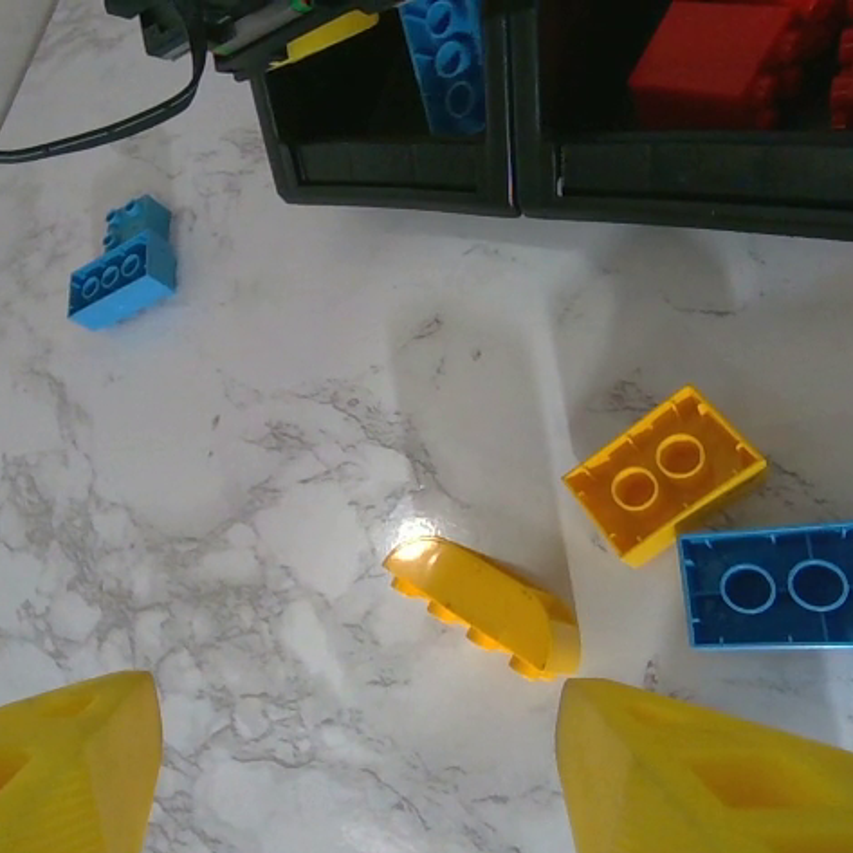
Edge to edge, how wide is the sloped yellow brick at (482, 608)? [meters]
That'd be about 0.025 m.
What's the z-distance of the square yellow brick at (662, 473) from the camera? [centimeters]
It's about 21.1 cm away.
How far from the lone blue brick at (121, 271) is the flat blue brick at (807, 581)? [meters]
I'd say 0.349 m.
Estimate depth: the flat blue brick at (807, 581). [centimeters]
Its depth is about 18.4 cm.
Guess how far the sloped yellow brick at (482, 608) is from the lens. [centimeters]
Close to 21.5 cm.
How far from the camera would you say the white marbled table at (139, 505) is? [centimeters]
Approximately 35.7 cm.
